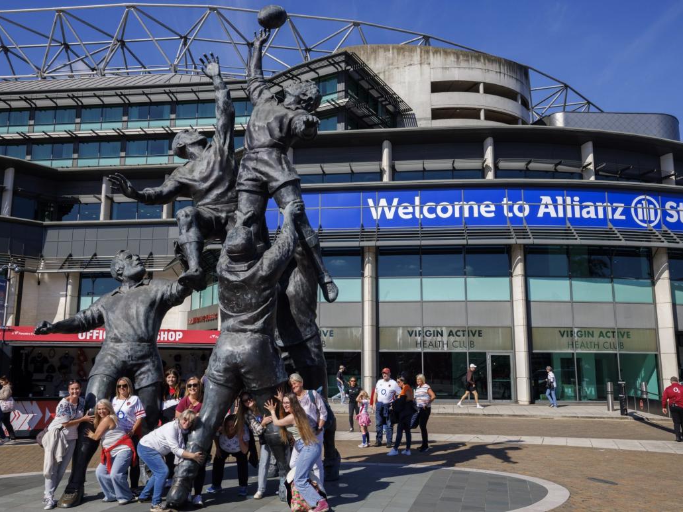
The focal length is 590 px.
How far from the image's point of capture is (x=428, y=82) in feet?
125

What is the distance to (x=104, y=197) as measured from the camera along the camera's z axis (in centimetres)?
3611

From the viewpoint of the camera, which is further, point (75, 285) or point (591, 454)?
point (75, 285)

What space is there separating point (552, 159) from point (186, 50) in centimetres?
2968

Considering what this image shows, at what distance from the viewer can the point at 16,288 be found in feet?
110

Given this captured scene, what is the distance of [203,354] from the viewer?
1040 inches

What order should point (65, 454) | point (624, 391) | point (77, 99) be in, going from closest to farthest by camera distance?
point (65, 454), point (624, 391), point (77, 99)

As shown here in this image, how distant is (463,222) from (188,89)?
2157 cm

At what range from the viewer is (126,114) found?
3980 cm

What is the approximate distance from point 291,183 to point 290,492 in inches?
150

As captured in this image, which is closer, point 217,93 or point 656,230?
point 217,93

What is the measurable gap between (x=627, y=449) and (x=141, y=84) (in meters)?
39.2

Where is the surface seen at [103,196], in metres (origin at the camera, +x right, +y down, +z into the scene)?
(-14.59, -3.65, 36.14)

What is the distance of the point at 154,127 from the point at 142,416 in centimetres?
3527

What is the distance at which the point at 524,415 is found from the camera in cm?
2125

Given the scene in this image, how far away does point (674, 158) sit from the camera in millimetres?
31734

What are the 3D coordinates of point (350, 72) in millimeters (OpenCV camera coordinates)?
(496, -9888, 31975)

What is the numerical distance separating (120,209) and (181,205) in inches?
151

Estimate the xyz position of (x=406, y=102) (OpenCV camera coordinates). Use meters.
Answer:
(4.14, -9.78, 37.95)

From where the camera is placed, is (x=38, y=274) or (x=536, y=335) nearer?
(x=536, y=335)

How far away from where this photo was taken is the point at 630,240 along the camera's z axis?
26.2 metres

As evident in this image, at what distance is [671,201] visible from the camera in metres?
27.4

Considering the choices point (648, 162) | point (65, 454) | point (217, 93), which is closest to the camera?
point (65, 454)
